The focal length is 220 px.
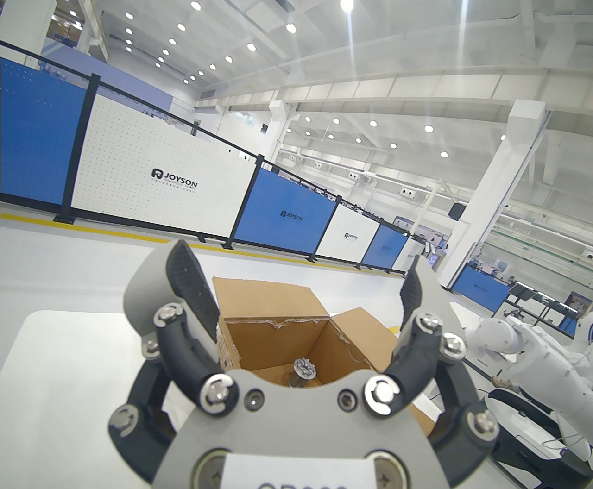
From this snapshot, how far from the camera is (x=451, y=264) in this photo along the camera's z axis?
6.20 meters

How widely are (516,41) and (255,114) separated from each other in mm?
8544

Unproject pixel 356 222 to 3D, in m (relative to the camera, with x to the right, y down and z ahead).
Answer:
(0.970, -0.387, 4.014)

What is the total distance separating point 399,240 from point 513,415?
4076 millimetres

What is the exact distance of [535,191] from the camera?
6635mm

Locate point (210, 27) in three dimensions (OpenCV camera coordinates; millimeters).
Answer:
(-3314, -7720, 7349)

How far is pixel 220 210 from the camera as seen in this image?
2.56 m

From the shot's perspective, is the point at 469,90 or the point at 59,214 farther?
the point at 469,90

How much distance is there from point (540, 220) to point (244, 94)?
11976mm

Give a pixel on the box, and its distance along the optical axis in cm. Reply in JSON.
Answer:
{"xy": [272, 301], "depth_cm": 54.5}

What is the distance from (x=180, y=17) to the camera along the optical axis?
7.18m

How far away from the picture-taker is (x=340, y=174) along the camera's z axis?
9.10 metres

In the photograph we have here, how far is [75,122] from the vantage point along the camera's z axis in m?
1.54

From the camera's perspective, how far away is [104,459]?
0.28 meters

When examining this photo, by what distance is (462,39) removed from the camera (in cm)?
488.1

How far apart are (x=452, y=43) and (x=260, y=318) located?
8.01 metres

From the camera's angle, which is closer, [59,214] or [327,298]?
[59,214]

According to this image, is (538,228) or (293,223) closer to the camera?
(293,223)
